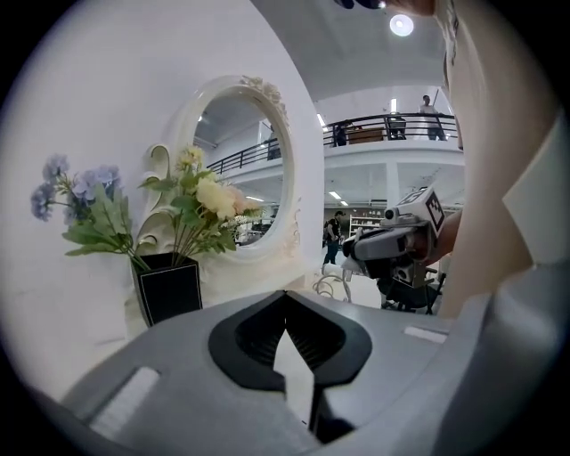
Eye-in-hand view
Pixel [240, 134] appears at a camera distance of 16.1in.
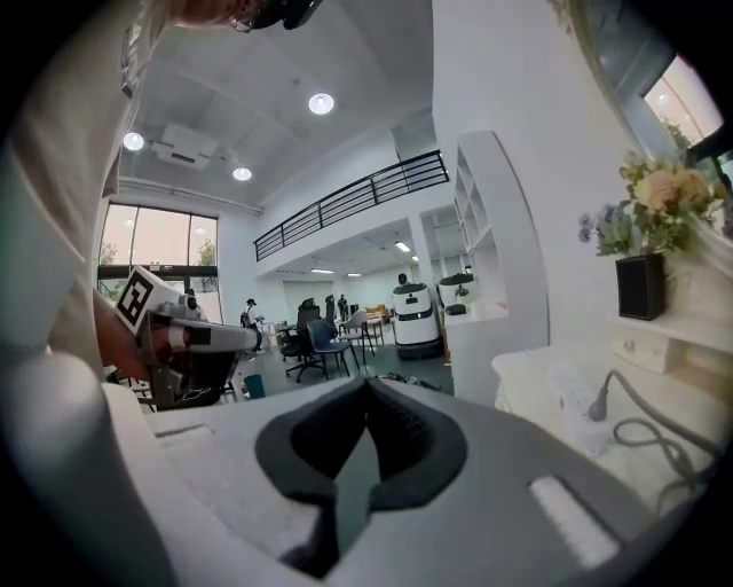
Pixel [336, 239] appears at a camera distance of 151.0in.
